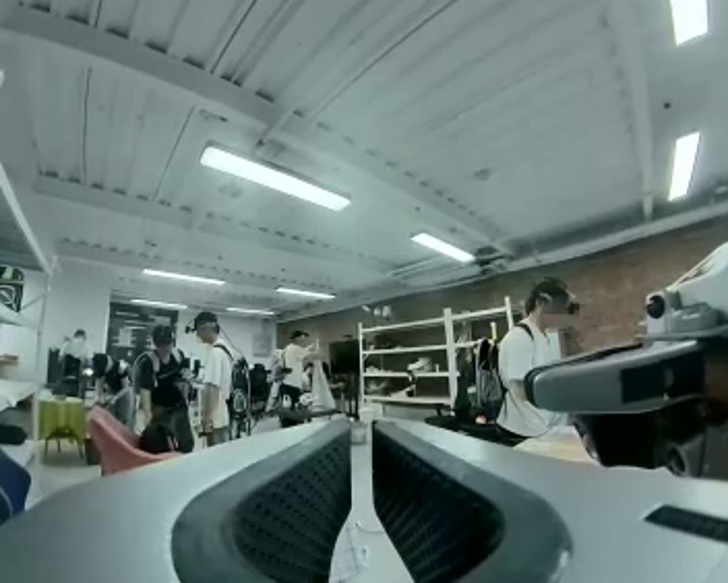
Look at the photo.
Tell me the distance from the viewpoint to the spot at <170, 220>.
3.02 metres.
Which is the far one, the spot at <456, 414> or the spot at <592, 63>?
The spot at <456, 414>.
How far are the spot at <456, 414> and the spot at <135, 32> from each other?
5.02 metres.
